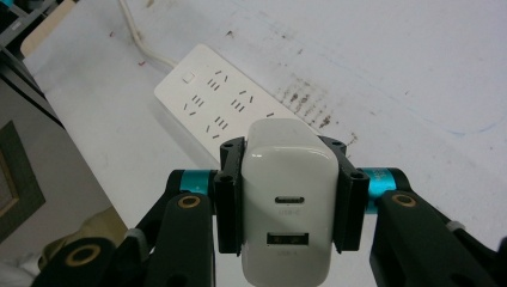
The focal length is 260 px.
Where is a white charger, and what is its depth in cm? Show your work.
Position in the image: (288, 212)
Edge pixels: (243, 202), (334, 202)
Apparent size = 334 - 243 = 91 px
Real size: about 2.9 cm
Distance from the camera = focal length * real size / apparent size = 260 * 2.9 / 91 = 8.3 cm
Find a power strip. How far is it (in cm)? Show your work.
Position in the image: (224, 102)
Edge pixels: (192, 136), (249, 79)
Apparent size = sqrt((249 - 192)^2 + (136 - 79)^2) = 81 px
Real size: about 8.6 cm
Distance from the camera = focal length * real size / apparent size = 260 * 8.6 / 81 = 27.6 cm
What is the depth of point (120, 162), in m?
0.327
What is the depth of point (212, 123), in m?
0.276
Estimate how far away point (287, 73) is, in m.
0.303
